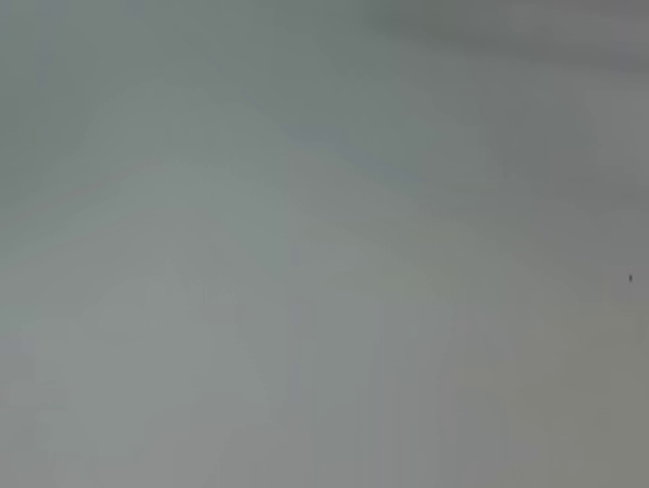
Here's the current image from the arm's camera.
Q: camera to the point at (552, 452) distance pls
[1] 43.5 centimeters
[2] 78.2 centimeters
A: 1
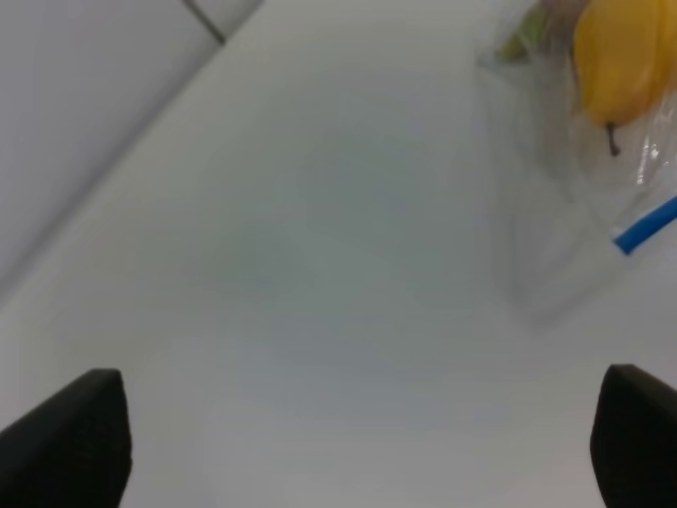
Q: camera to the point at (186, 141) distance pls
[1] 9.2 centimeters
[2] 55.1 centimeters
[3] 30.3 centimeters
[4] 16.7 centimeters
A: 2
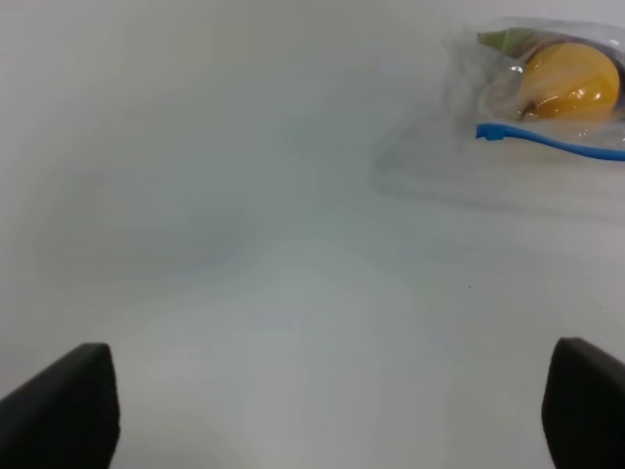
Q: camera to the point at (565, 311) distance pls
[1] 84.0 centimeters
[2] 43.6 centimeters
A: 2
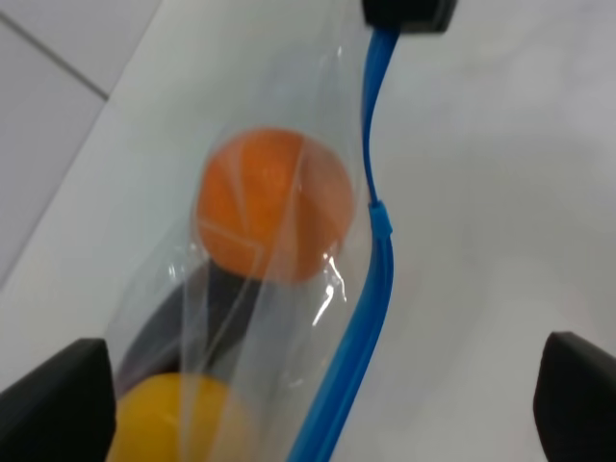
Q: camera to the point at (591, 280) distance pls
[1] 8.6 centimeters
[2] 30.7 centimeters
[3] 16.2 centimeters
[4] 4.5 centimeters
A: 2
